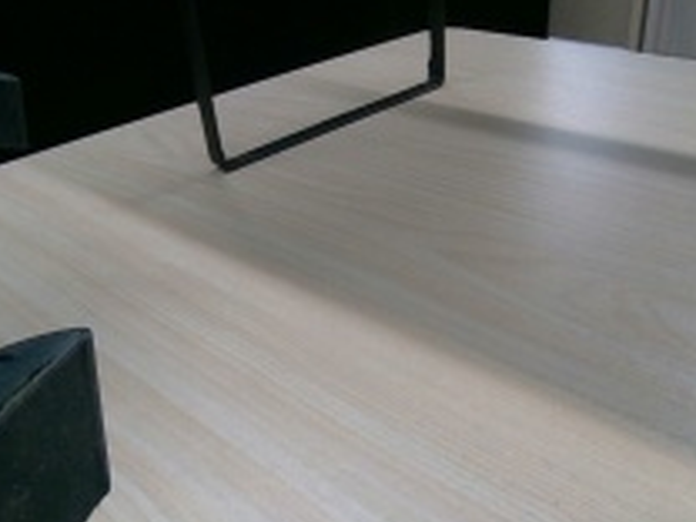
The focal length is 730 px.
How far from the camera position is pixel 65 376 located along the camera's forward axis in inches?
2.87

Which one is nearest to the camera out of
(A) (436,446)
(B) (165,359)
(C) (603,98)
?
(A) (436,446)

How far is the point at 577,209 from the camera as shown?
1.127ft

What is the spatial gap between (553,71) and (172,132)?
11.05 inches

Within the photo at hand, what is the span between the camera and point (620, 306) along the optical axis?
270mm

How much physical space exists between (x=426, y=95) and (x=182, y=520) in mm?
384

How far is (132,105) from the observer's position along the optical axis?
1027mm

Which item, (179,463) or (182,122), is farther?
(182,122)

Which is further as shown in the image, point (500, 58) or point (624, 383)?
point (500, 58)

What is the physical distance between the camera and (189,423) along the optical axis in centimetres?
23.1

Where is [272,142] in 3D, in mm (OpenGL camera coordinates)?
(-45, 71, -445)

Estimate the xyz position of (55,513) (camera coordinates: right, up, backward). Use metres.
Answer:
(-0.028, -0.024, -0.069)

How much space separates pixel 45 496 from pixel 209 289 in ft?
0.784

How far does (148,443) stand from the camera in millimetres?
224

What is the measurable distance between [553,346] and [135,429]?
143 millimetres

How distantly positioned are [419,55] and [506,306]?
1.268 feet

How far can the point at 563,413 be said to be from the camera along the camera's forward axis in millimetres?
221

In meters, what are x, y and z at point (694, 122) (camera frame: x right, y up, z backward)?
(0.210, 0.084, -0.437)

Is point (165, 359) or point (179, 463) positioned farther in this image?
point (165, 359)

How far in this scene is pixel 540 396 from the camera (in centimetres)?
22.9

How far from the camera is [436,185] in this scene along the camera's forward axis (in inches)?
14.90

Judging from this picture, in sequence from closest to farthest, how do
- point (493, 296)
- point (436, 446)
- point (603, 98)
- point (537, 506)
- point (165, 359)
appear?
point (537, 506), point (436, 446), point (165, 359), point (493, 296), point (603, 98)

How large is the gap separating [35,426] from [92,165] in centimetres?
39.7
